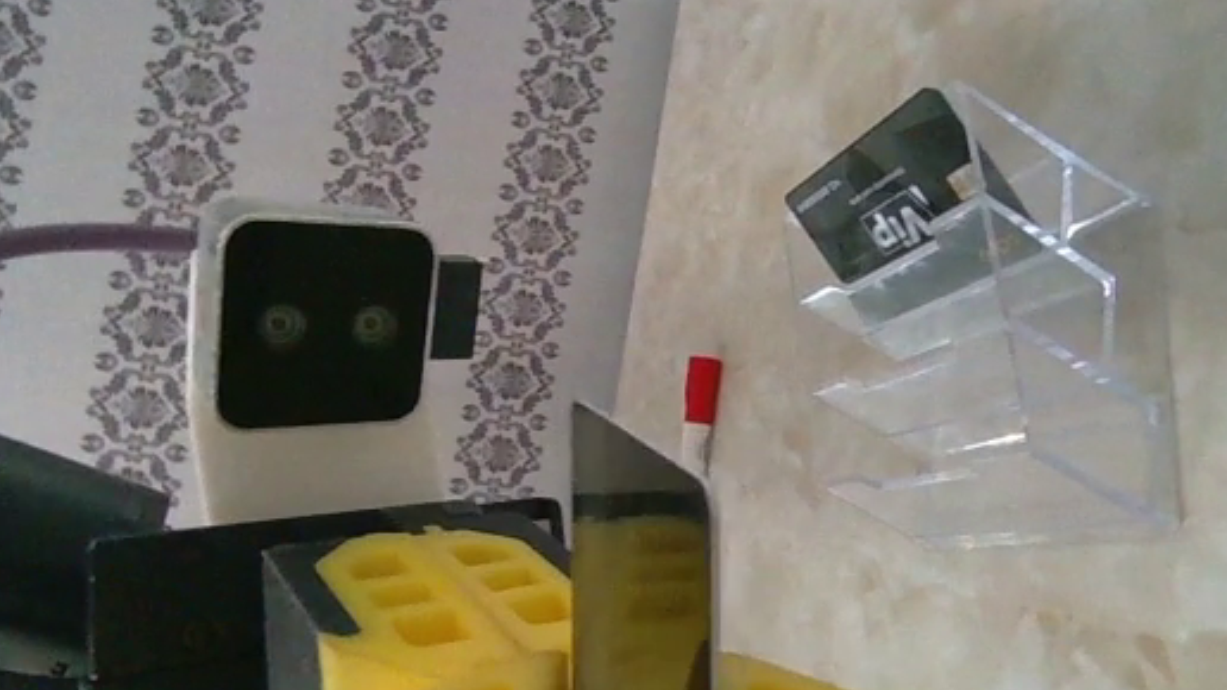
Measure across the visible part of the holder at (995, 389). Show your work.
True size ≈ 10.9 cm
Edges: (833, 325), (1163, 302)
Size in the image = √((1163 − 833)² + (325 − 302)²) = 331 px
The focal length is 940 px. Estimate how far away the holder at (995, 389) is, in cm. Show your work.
Depth = focal length × true size / size in the image = 940 × 10.9 / 331 = 31.0 cm
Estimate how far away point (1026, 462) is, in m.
0.294
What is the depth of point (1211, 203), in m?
0.245
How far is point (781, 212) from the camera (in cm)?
49.3
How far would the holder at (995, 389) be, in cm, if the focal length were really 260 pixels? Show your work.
Depth = focal length × true size / size in the image = 260 × 10.9 / 331 = 8.6 cm
